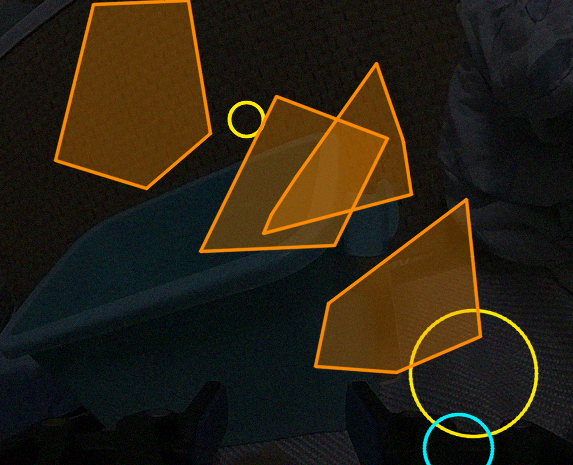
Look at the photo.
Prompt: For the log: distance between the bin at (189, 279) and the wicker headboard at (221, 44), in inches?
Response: I'd say 12.8 in.

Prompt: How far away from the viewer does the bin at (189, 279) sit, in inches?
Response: The camera is 9.4 in from the bin at (189, 279).

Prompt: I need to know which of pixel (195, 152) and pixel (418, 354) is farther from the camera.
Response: Pixel (195, 152), I'd say.

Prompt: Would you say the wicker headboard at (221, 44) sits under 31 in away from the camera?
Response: yes

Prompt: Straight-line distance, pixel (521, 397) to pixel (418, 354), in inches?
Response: Estimated: 3.9 in.

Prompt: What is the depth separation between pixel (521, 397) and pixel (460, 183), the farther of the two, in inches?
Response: Around 4.9 in deeper.

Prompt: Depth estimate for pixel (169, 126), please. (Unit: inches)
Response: Close to 20.1 in.

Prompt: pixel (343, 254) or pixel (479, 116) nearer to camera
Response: Closer: pixel (343, 254)

